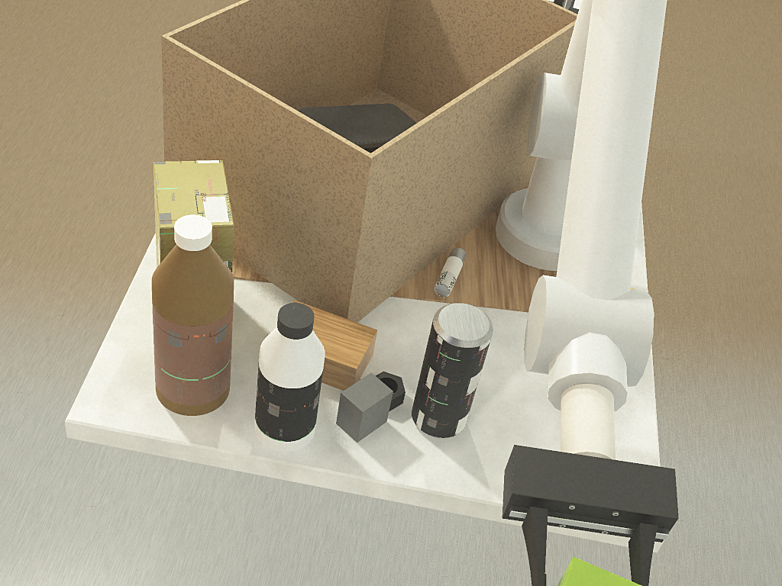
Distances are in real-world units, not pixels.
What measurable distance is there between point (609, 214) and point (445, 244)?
0.28 m

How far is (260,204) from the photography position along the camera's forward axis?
1017 mm

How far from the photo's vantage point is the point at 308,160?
0.94 metres

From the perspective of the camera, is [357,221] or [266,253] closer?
[357,221]

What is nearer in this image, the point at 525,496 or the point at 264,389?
the point at 525,496

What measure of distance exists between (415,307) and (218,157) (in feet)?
0.84

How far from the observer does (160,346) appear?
0.89m

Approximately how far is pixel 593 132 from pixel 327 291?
11.98 inches

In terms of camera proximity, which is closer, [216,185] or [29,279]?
[216,185]

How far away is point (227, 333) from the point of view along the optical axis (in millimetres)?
892

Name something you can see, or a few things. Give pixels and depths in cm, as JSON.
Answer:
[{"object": "battery", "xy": [450, 272], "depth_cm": 109.6}]

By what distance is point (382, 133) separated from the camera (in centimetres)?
116.4

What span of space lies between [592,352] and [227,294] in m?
0.31

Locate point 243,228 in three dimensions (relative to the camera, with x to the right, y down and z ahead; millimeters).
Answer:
(-153, -67, 1056)

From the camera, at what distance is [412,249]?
106.7cm

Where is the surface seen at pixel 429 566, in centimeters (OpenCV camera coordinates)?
(7.2, 51.4, 191.5)

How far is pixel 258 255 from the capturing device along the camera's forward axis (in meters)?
1.06

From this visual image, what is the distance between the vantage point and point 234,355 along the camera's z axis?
998 mm
